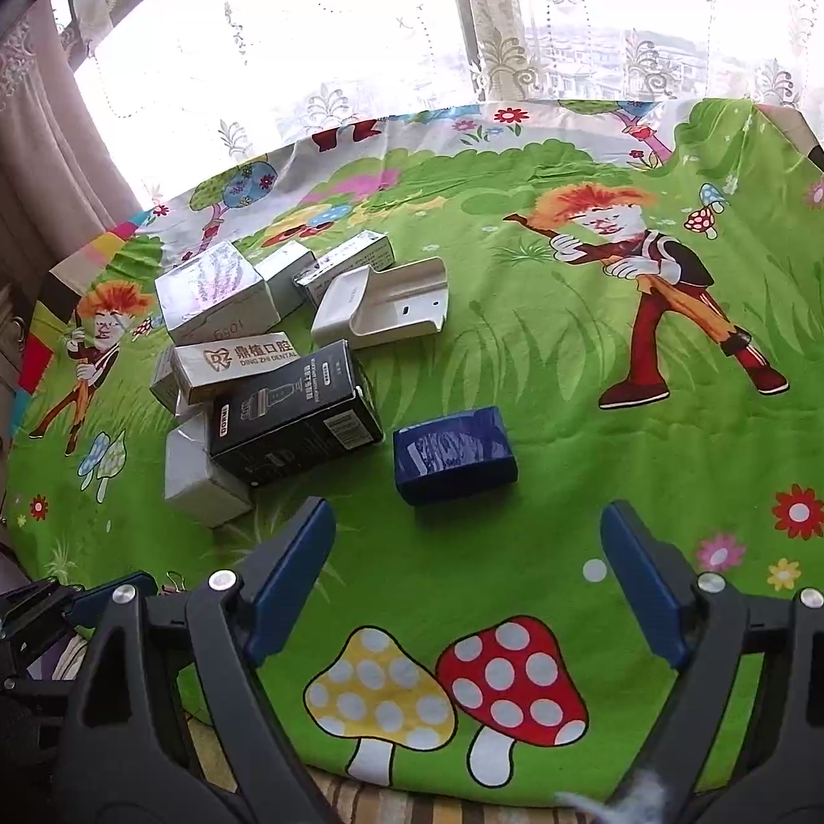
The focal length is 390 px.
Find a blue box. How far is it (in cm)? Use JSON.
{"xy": [454, 456], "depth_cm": 15.4}
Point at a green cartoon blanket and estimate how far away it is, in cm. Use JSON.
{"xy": [669, 307], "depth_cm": 21.6}
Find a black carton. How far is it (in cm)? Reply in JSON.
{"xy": [281, 421], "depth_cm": 16.0}
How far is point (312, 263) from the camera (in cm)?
26.6
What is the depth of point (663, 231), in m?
0.268
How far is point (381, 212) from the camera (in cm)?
35.8
